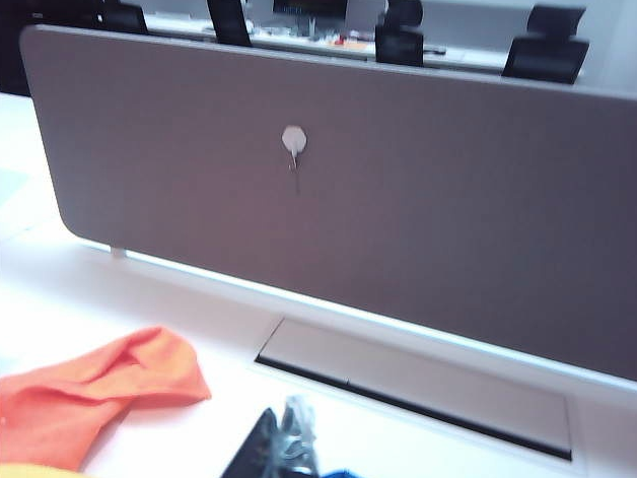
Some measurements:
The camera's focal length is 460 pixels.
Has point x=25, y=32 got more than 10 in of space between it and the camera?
Yes
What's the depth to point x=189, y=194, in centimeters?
65.9 cm
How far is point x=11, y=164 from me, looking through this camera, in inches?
43.6 in
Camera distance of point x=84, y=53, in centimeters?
60.7 cm
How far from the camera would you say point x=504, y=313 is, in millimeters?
582 mm
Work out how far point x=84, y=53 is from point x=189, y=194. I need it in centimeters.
22.2 cm
